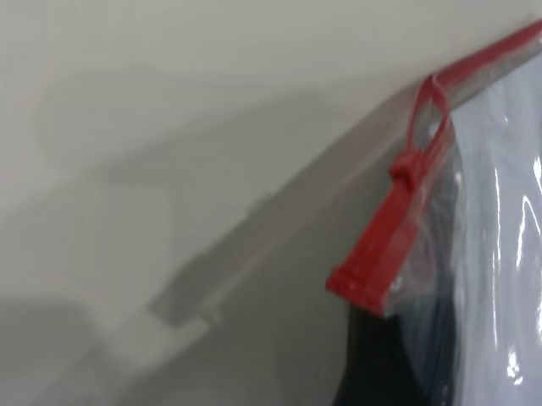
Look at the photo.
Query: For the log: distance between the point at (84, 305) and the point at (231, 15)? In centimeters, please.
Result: Around 11.1cm, point to point.
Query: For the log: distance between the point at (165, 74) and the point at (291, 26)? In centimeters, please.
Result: Around 6.3cm, point to point.
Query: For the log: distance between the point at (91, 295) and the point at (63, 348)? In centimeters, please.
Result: Around 1.4cm, point to point.
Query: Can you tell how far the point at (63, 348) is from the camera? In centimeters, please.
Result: I'd say 12.6cm.
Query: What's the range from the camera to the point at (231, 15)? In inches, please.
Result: That's 7.2in.
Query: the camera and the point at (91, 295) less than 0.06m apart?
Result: Nope.
